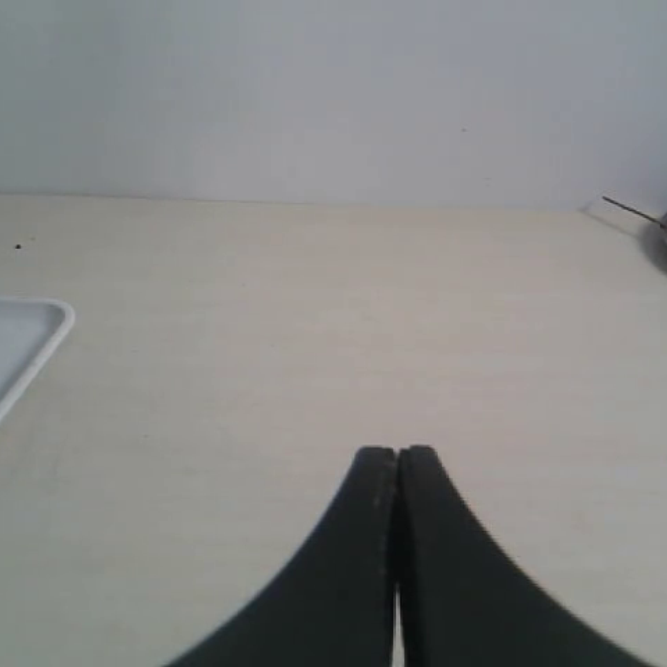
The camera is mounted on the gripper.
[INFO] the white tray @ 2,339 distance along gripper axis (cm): 32
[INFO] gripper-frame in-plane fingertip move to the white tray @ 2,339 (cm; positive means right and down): (-25, 10)
